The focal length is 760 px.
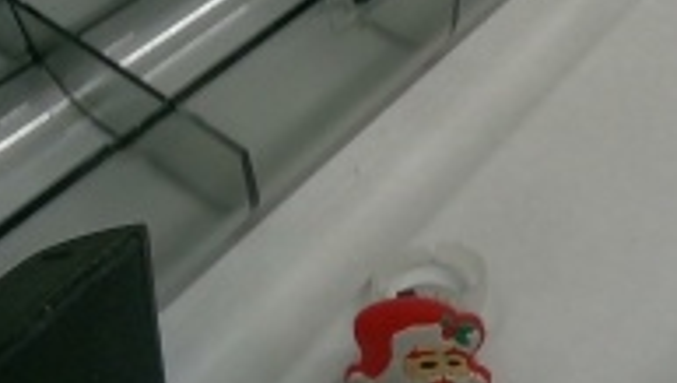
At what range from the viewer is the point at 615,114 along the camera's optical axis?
0.163 meters

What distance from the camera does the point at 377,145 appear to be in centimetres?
16.1

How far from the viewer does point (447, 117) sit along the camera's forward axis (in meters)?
0.165

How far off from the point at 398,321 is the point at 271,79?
4.2cm

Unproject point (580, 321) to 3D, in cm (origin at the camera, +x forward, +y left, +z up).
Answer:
(13.3, -4.4, -2.4)

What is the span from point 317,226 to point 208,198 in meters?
0.028

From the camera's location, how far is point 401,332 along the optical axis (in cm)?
11.0

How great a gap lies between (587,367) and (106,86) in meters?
0.100

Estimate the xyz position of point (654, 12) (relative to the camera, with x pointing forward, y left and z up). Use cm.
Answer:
(18.3, -7.9, 4.5)

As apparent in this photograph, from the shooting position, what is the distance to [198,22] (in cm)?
18.3

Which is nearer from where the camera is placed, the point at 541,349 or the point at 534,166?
the point at 541,349

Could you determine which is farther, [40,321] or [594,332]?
[594,332]

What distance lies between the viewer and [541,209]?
0.149m

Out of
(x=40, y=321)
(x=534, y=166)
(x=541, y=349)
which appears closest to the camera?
(x=40, y=321)

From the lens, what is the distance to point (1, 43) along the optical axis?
0.162 m

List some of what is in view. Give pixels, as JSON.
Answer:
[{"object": "Santa ring", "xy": [419, 356]}]

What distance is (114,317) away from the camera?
0.079 m
